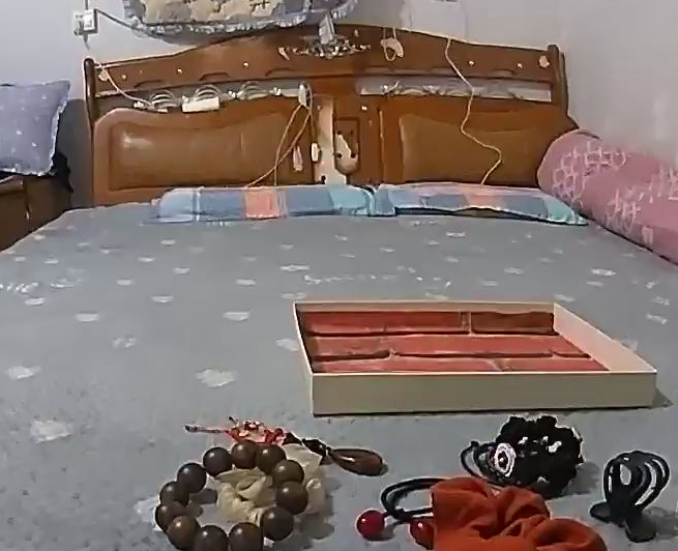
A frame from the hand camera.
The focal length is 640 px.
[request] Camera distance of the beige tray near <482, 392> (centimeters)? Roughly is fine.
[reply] 53 cm
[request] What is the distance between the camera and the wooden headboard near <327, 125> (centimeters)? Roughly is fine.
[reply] 225 cm
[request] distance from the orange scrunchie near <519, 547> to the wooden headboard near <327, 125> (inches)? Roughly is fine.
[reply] 82 in
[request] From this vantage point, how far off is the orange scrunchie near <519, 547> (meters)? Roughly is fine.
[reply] 0.27 m
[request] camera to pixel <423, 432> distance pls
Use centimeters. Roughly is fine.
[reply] 49 cm
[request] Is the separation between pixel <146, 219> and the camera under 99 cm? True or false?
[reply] False
